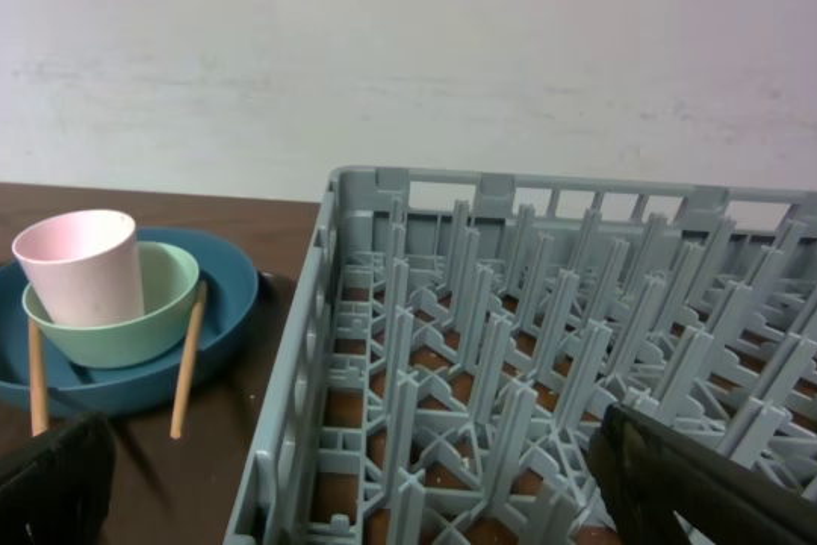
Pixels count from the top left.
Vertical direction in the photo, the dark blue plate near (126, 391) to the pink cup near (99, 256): up.
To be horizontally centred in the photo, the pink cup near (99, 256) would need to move right.
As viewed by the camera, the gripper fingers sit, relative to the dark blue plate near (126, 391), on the right.
